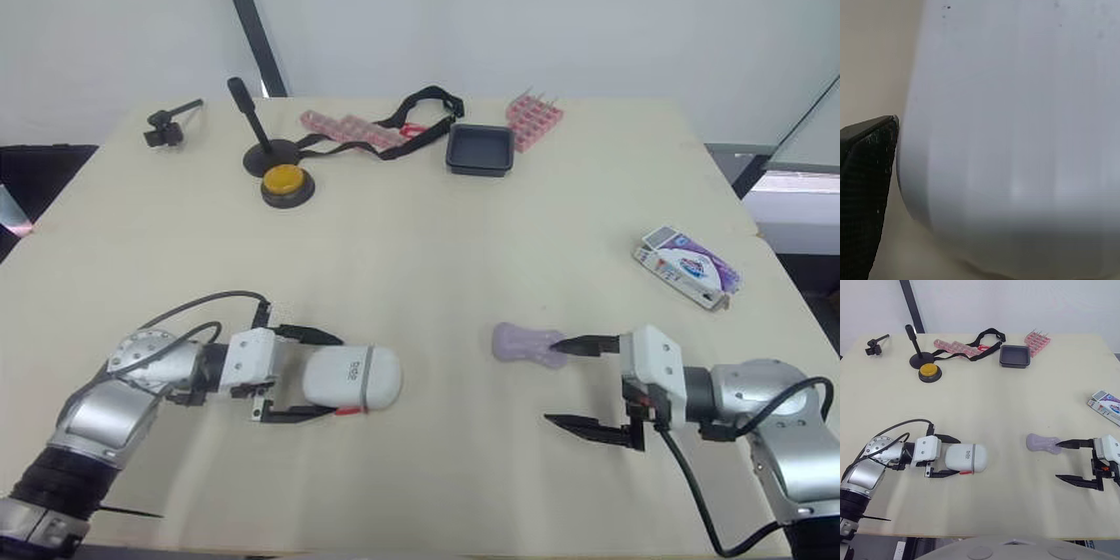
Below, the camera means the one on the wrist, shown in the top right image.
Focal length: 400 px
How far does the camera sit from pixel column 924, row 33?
~8.9 centimetres.
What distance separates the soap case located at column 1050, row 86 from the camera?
~7.4 centimetres.
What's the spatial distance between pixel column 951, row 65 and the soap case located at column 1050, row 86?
~2.1 centimetres.
